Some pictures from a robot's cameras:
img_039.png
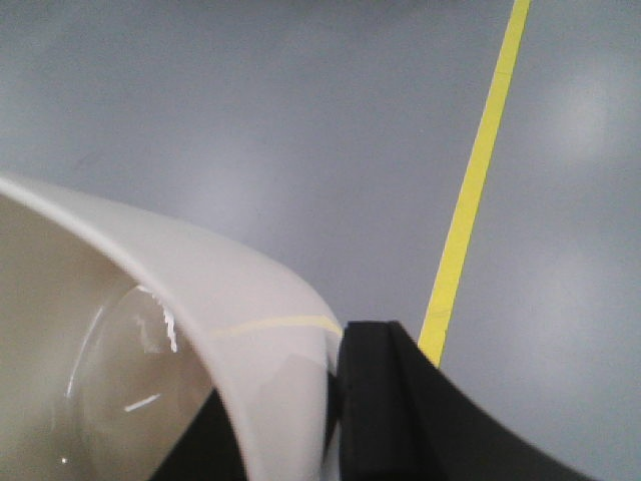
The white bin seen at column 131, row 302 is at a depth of 17 cm.
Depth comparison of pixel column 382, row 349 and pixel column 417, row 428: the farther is pixel column 382, row 349.
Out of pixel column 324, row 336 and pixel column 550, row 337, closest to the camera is pixel column 324, row 336.
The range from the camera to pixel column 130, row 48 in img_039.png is 180 cm.
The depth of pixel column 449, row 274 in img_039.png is 121 cm.
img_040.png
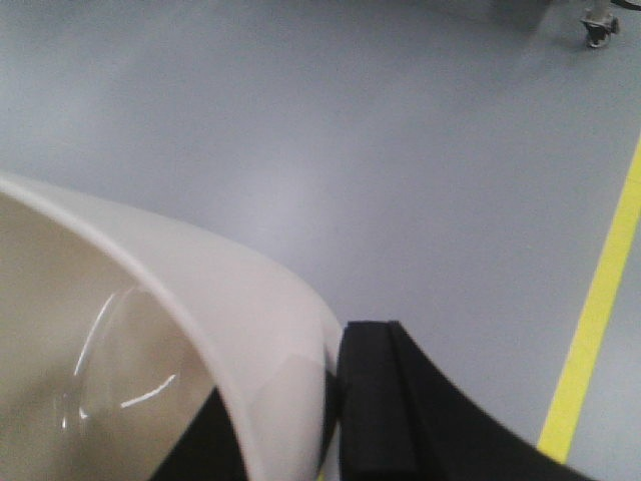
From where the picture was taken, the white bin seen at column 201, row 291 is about 11 cm away.
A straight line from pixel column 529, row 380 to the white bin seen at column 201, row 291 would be 110 cm long.
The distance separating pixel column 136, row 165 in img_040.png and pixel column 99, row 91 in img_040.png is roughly 40 cm.
